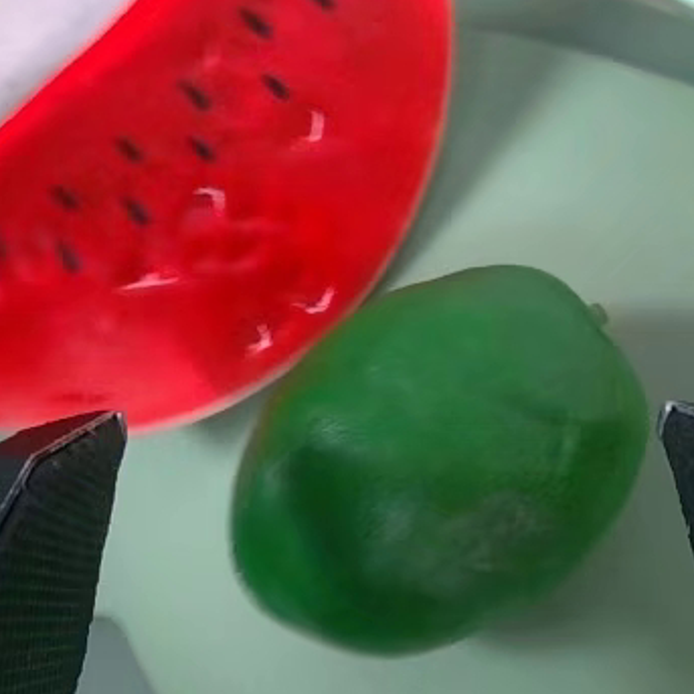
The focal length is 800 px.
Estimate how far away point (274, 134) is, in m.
0.174
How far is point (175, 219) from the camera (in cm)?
17.1
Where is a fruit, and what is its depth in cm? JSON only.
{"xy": [454, 452], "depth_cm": 11.2}
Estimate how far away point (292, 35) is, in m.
0.169
